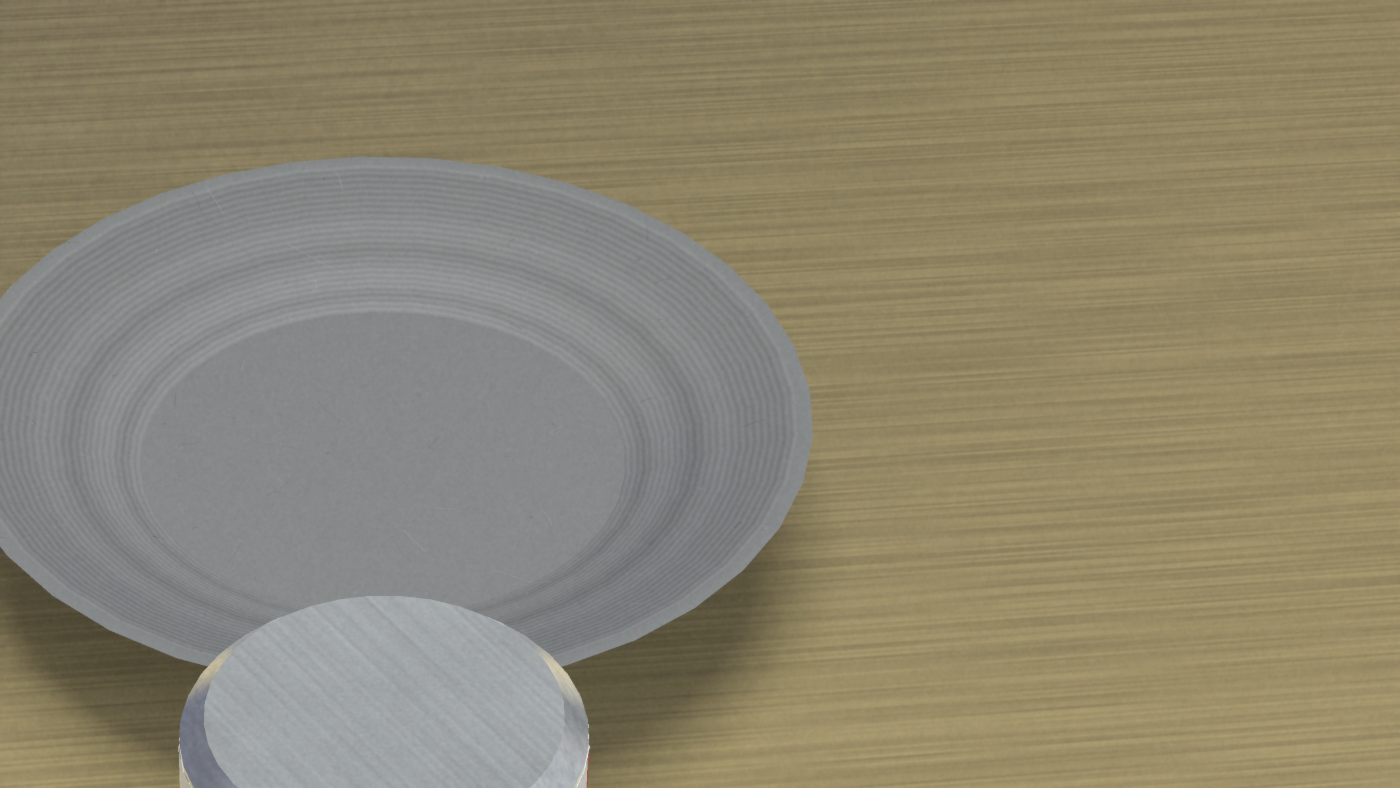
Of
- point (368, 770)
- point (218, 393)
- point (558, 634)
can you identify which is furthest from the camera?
point (218, 393)

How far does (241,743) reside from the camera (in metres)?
0.732

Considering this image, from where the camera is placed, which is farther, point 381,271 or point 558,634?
point 381,271

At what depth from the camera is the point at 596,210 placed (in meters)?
1.029

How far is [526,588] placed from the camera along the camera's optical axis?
37.23 inches

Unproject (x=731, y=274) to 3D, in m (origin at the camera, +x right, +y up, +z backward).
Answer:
(0.007, 0.026, -1.011)

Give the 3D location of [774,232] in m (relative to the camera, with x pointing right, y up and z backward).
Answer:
(0.017, 0.037, -1.055)

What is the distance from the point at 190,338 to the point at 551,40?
0.152 metres

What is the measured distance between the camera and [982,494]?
0.984 m

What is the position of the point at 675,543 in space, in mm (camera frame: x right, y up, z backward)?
(-5, -31, -947)

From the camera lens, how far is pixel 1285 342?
1.031m

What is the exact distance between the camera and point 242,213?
102.6cm

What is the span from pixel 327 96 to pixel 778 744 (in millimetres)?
245

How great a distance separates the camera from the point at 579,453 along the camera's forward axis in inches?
38.66

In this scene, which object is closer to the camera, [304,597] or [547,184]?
[304,597]

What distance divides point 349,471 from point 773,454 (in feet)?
0.296

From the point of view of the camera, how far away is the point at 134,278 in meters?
1.008

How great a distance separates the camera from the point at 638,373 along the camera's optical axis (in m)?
0.998

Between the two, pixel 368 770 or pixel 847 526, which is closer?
pixel 368 770

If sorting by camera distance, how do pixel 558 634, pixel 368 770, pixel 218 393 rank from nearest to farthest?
pixel 368 770, pixel 558 634, pixel 218 393

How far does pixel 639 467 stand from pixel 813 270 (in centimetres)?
8.9

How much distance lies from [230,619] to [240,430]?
7.0 cm

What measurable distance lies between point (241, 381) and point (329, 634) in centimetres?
25.0
